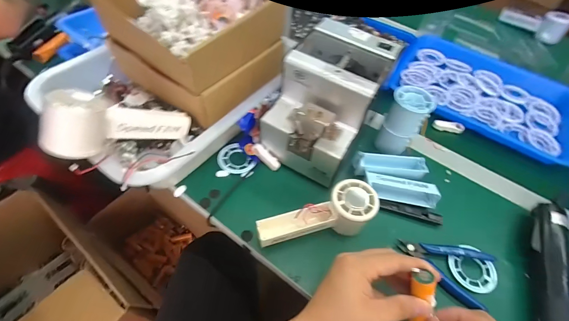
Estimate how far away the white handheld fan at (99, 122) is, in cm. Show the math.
Opposite edges: (43, 104), (186, 135)
Actual size ≈ 17.7 cm
Size in pixels = √((186 − 43)² + (135 − 104)²) = 146 px
Focal length ≈ 280 px
Depth = focal length × actual size / size in pixels = 280 × 17.7 / 146 = 33.9 cm
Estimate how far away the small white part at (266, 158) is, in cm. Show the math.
Opposite edges: (253, 145), (279, 169)
Actual size ≈ 5.4 cm
Size in pixels = √((279 − 253)² + (169 − 145)²) = 35 px
Depth = focal length × actual size / size in pixels = 280 × 5.4 / 35 = 43.2 cm
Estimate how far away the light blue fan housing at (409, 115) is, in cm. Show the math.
Opposite edges: (422, 88), (379, 151)
Actual size ≈ 11.9 cm
Size in pixels = √((422 − 379)² + (151 − 88)²) = 76 px
Depth = focal length × actual size / size in pixels = 280 × 11.9 / 76 = 43.8 cm
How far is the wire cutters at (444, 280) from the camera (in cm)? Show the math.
Opposite edges: (401, 240), (478, 309)
Actual size ≈ 13.1 cm
Size in pixels = √((478 − 401)² + (309 − 240)²) = 103 px
Depth = focal length × actual size / size in pixels = 280 × 13.1 / 103 = 35.6 cm
